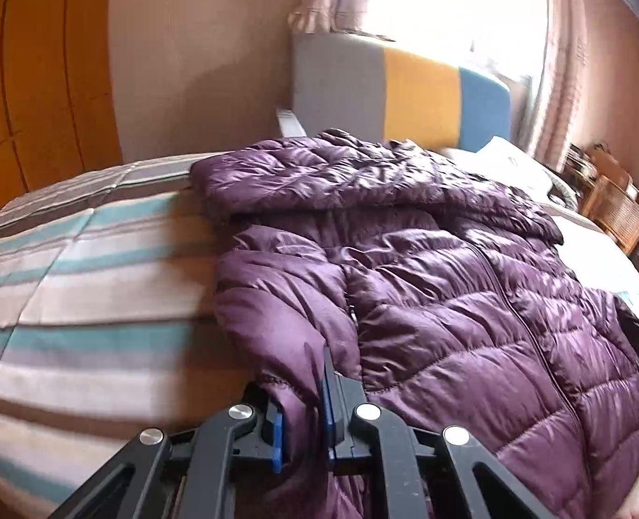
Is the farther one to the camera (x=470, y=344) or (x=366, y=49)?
(x=366, y=49)

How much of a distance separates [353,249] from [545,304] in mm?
169

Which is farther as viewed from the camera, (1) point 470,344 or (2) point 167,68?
(2) point 167,68

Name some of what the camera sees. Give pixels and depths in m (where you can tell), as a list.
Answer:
- purple quilted jacket [463, 301]: 0.174 m
- rattan chair [619, 212]
- striped bed [64, 301]: 0.181 m

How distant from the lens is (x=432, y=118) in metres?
1.092

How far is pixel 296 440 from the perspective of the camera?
0.278 ft

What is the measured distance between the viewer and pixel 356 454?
6.3cm

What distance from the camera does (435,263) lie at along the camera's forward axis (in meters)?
0.200

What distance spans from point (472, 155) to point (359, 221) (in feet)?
3.382

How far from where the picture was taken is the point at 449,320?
155 mm

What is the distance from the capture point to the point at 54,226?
0.282 metres

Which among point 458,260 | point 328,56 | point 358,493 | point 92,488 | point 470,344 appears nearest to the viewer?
point 92,488

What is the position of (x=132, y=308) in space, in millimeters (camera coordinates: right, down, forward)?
(-143, 35, 186)

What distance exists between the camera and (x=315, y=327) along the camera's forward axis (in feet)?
0.450

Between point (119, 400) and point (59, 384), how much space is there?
0.057 m

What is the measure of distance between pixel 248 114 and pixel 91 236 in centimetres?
122.7

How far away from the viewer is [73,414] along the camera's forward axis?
10.9 cm

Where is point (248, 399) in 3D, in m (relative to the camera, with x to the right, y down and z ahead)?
(-0.023, 0.047, 0.087)
